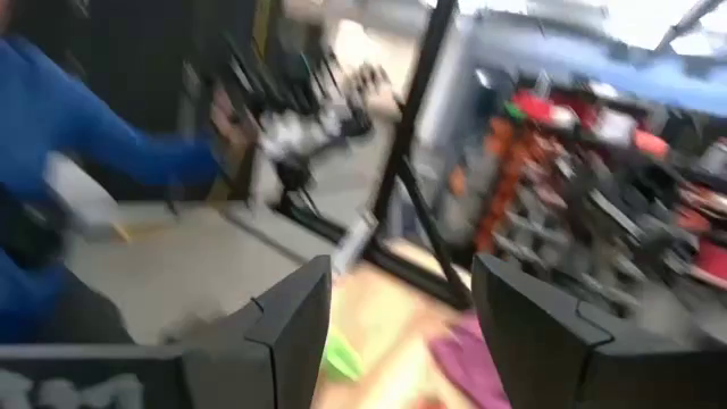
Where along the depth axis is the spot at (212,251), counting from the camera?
216.2 cm
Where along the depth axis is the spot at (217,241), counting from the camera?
228.3 cm
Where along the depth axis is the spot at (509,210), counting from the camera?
232.2 cm
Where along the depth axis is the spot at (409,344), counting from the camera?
58.2 cm
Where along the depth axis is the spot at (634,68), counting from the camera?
373.8 cm
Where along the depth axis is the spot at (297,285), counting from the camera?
8.3 cm
